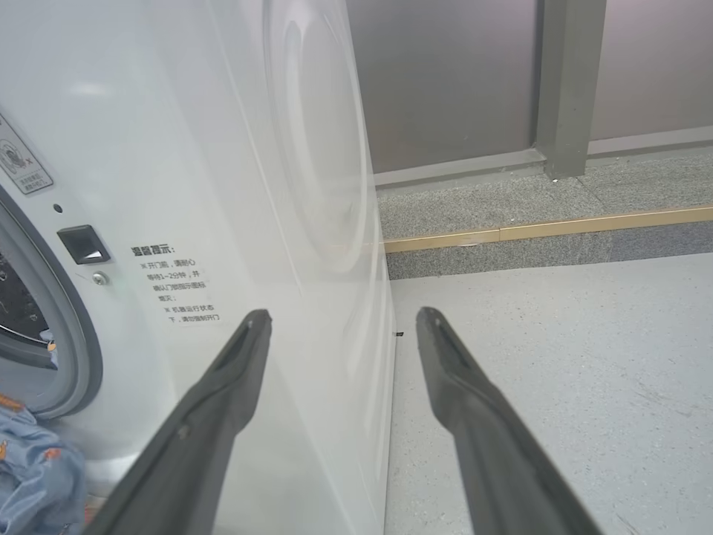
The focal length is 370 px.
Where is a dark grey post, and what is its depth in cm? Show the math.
Pixel: (566, 82)
Endpoints: (538, 89), (595, 90)
Span in the image = √((595 − 538)² + (90 − 89)²) = 57 px
Real span ≈ 12.6 cm
Distance = focal length × real span / span in the image = 370 × 12.6 / 57 = 81.8 cm
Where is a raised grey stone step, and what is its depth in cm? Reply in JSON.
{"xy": [502, 196], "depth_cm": 95.3}
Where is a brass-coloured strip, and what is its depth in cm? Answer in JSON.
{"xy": [614, 221], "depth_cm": 78.6}
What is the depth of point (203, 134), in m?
0.152
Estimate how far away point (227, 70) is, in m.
0.170
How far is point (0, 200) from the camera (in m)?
0.197
